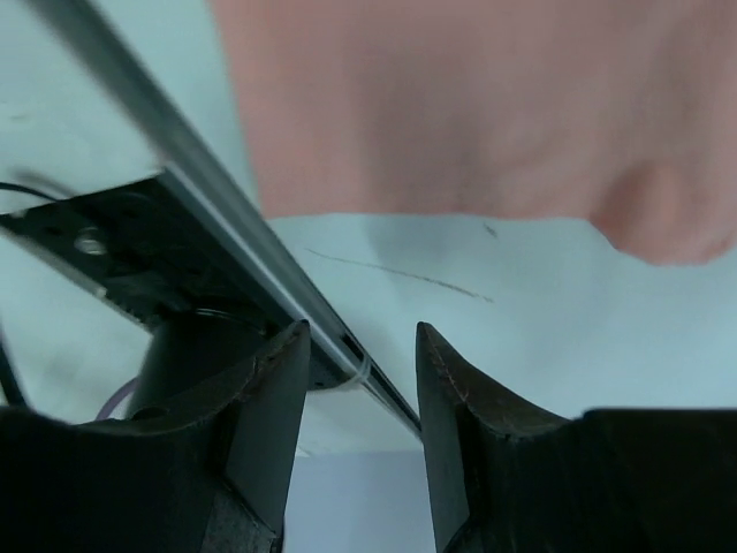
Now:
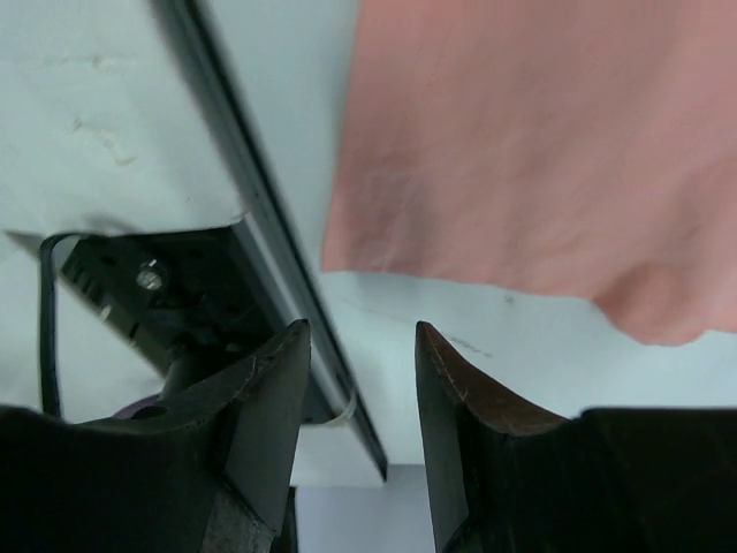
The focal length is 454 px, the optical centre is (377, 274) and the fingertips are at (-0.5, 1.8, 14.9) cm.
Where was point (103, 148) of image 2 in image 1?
out of view
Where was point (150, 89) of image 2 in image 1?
out of view
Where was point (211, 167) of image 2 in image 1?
[104, 113]
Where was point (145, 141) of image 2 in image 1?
[32, 94]
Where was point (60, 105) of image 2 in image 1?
out of view
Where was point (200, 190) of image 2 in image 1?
[106, 142]
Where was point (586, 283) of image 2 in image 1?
[573, 198]
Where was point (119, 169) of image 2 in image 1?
[18, 127]
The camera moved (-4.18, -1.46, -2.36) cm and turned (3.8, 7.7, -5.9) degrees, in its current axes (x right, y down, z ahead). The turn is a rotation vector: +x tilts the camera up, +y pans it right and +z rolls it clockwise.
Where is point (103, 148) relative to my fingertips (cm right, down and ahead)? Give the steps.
Match in image 1: out of view, so can't triangulate
Estimated depth ≈ 15.1 cm
Right of the camera ≈ -9.3 cm
Down from the camera ≈ -4.2 cm
Offset = (right, down, depth) - fingertips = (-9.3, -4.2, 15.1) - (-0.5, 1.8, 14.9) = (-8.8, -6.0, 0.2) cm
Between the fingers? no
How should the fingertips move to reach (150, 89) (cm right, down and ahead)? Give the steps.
Match in image 1: out of view, so can't triangulate
Estimated depth ≈ 13.4 cm
Right of the camera = (x - centre x) · depth / focal length = (150 - 377) · 13.4 / 454 = -6.7 cm
Down from the camera = (y - centre y) · depth / focal length = (89 - 274) · 13.4 / 454 = -5.5 cm
Offset = (right, down, depth) - fingertips = (-6.7, -5.5, 13.4) - (-0.5, 1.8, 14.9) = (-6.2, -7.3, -1.5) cm
Between the fingers? no
